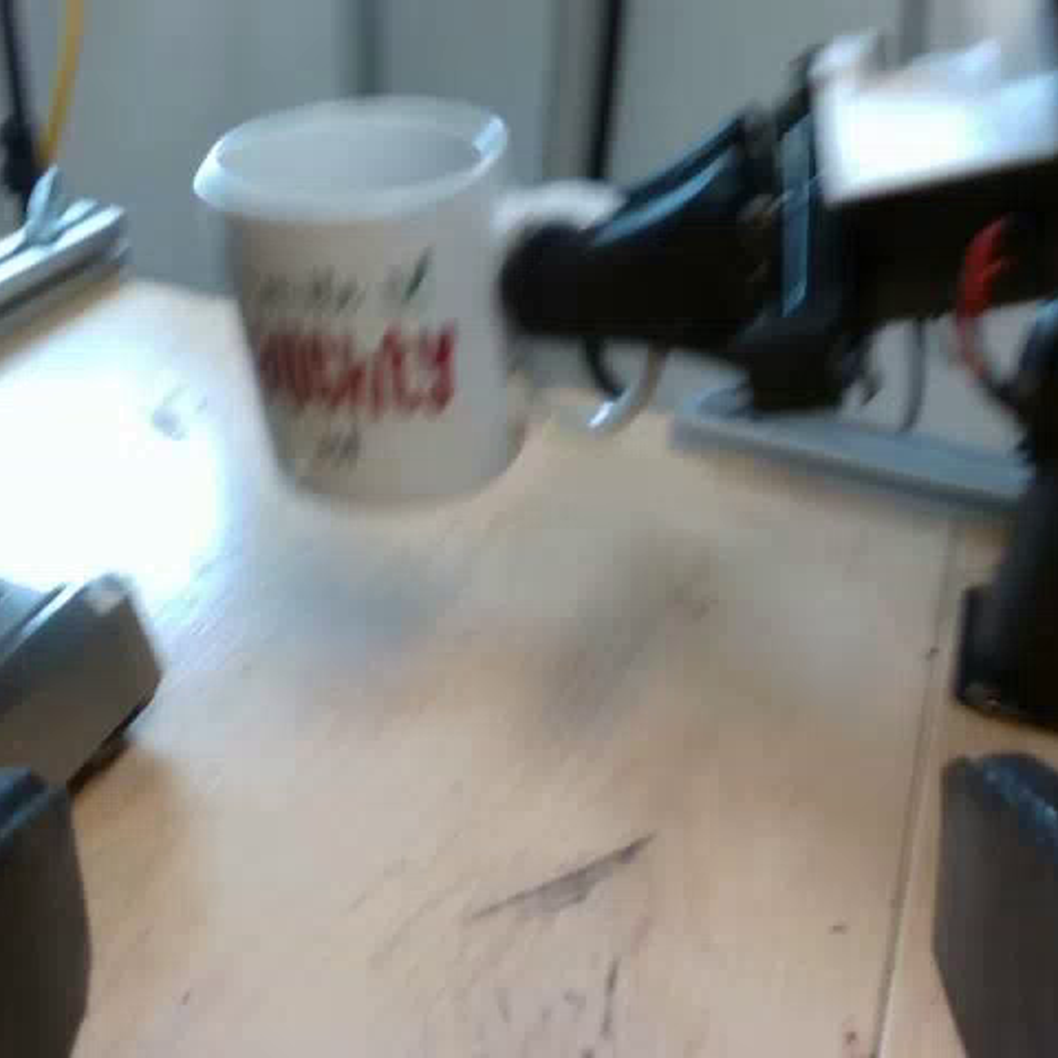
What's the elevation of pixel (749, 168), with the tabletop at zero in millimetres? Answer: 204
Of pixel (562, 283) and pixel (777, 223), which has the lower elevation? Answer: pixel (562, 283)
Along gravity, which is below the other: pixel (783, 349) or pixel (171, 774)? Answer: pixel (171, 774)
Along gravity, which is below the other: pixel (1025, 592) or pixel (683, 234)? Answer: pixel (1025, 592)
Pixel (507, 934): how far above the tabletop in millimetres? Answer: 0
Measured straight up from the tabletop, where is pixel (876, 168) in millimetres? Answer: 213
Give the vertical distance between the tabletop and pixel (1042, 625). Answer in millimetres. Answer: 47
